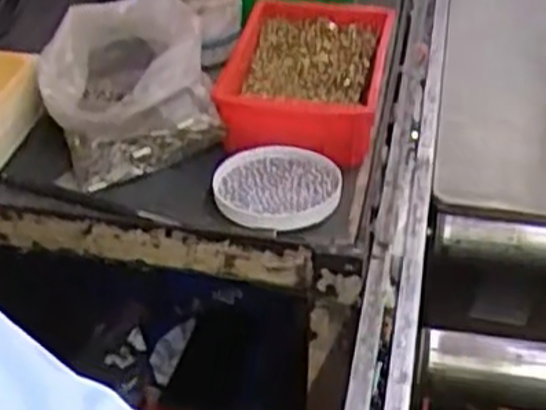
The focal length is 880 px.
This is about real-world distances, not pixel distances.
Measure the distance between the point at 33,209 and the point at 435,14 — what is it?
482 mm

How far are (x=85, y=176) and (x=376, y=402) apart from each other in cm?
29.0

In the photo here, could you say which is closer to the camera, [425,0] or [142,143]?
[142,143]

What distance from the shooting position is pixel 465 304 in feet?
2.64

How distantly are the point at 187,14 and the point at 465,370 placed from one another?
1.153 ft

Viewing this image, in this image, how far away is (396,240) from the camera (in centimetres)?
67.6

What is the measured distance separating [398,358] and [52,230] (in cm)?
27.4

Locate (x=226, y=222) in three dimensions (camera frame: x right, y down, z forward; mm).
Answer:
(-35, 13, 666)

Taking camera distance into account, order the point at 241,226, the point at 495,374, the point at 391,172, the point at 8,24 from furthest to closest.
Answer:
the point at 8,24, the point at 391,172, the point at 241,226, the point at 495,374

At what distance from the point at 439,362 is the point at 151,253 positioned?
0.22 m

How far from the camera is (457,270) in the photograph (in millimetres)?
746

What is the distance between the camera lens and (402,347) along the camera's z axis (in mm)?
588

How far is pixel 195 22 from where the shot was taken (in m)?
0.71

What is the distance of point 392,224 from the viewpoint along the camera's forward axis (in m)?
0.67

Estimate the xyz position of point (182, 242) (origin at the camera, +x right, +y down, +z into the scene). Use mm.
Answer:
(-66, 28, 651)

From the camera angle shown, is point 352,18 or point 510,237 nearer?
point 510,237

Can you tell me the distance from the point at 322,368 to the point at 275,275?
3.67 inches

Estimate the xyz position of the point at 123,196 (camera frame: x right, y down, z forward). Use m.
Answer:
(-0.115, -0.007, 0.686)

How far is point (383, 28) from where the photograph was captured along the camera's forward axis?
2.616ft

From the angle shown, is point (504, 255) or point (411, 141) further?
point (411, 141)

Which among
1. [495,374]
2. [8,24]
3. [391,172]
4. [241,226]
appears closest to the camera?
[495,374]

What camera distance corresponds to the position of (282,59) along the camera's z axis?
2.607 feet

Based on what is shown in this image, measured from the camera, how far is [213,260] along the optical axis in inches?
25.80
